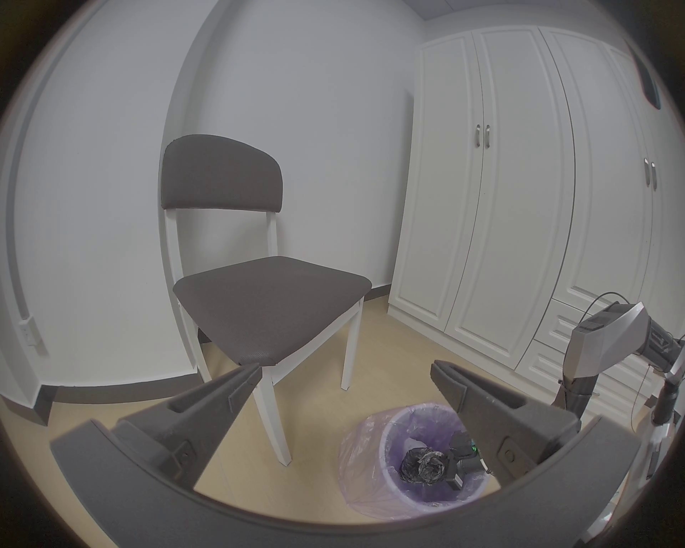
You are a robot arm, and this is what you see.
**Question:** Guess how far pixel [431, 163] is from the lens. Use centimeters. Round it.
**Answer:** 79 centimetres.

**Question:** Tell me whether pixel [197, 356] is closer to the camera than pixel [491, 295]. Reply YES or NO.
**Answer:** YES.

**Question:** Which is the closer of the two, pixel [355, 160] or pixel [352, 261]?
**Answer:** Pixel [355, 160].

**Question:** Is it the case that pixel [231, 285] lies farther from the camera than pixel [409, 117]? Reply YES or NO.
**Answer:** NO.

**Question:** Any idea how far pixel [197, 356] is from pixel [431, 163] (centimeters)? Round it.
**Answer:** 126 centimetres.

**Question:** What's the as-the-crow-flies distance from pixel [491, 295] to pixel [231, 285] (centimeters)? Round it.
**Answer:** 94 centimetres.

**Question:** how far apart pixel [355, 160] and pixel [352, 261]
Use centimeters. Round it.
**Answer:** 60 centimetres.

